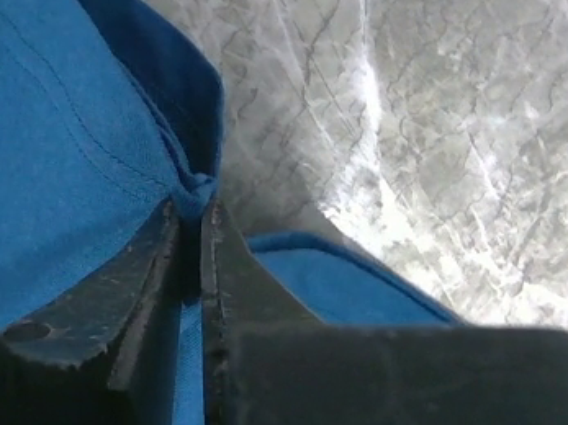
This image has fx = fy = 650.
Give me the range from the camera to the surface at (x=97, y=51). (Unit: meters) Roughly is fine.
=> Around 0.17m.
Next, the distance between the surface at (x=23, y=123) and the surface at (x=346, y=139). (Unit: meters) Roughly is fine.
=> roughly 0.10m
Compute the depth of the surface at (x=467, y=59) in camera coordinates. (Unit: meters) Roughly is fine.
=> Estimated at 0.19m.
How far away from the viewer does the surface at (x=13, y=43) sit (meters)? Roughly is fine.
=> Estimated at 0.17m.
